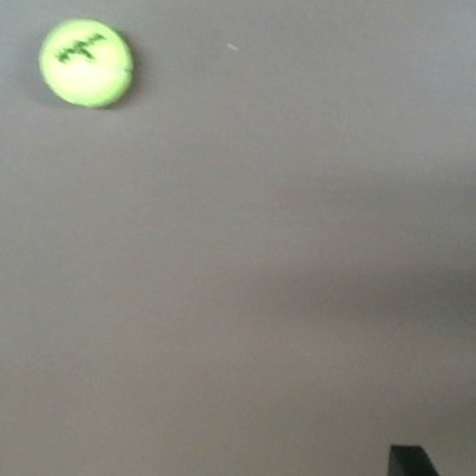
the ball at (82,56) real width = 7.2 centimetres
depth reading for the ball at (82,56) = 51.5 centimetres
